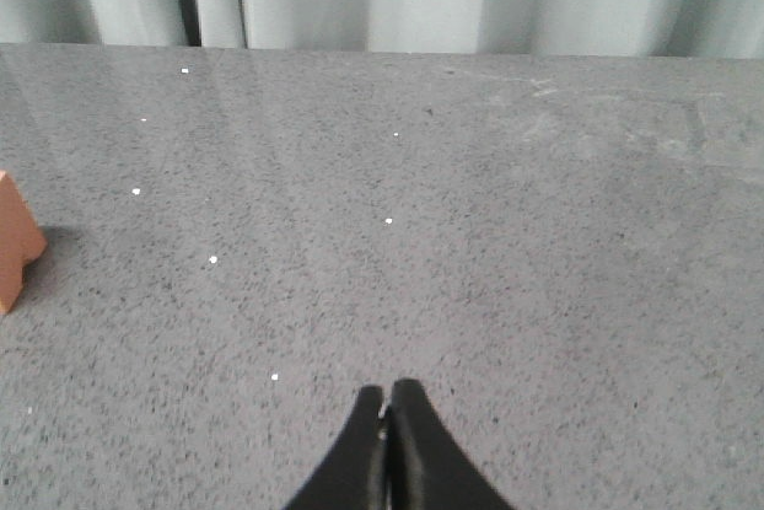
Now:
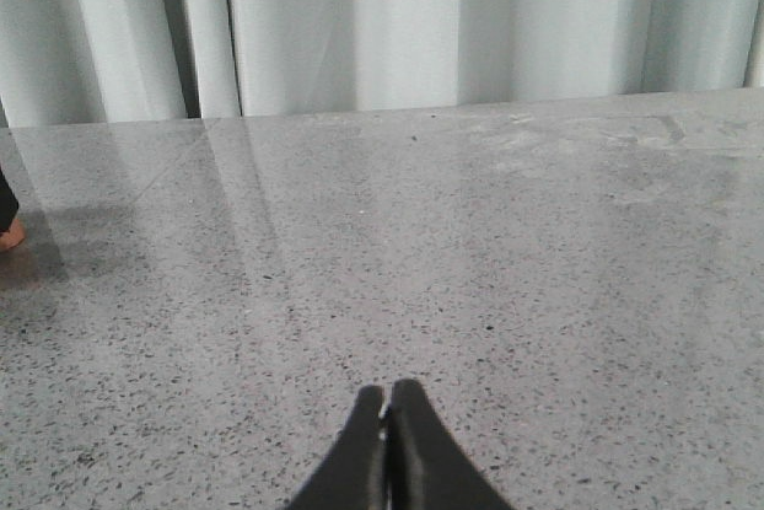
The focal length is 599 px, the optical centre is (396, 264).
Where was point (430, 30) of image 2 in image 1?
out of view
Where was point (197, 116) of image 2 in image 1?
[198, 44]
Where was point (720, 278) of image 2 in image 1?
[706, 373]
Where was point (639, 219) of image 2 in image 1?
[643, 275]
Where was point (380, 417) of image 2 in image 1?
on the gripper
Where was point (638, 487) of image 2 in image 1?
out of view
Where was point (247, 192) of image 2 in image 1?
[260, 184]
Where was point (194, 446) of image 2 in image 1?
out of view
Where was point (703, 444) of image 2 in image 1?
out of view
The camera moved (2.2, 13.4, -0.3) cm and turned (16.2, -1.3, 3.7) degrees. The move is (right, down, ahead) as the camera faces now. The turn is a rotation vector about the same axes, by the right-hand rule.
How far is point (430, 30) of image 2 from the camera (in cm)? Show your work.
In image 1: out of view, so can't triangulate
Depth ~ 62.6 cm
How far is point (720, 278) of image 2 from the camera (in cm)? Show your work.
In image 1: (706, 373)
Lens distortion: small
With the camera's turn undone = (706, 373) rotated by (-16.2, 1.3, -3.7) degrees = (767, 541)
Parallax in y = 541 - 278 = 263 px
Pixels from centre = 541 - 264 = 277 px
Depth = (focal length * move down - pixels from centre * move ahead) / parallax = (599 * 13.4 - 277 * (-0.3)) / 263 = (8026.6 - (-83.1)) / 263 = 8109.7 / 263 = 30.8 cm
